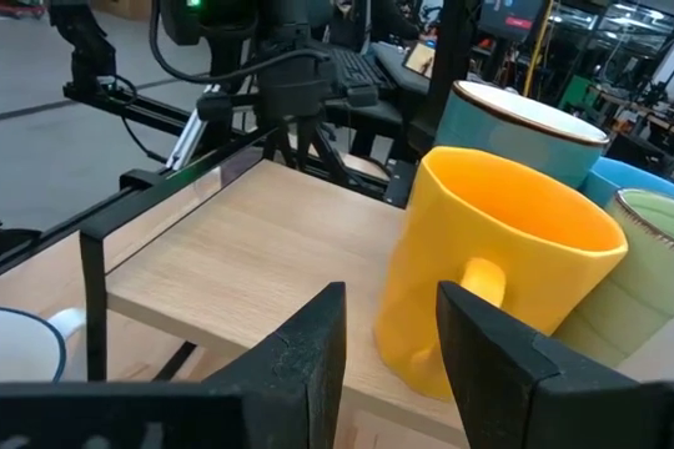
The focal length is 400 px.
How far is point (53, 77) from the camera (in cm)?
279.4
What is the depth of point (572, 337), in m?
0.19
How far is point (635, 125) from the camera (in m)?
4.27
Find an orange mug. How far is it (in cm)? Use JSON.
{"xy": [506, 235], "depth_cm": 13.6}
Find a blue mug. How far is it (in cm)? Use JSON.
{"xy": [494, 122], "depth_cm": 20.6}
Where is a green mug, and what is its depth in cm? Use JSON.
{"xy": [664, 323], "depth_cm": 15.7}
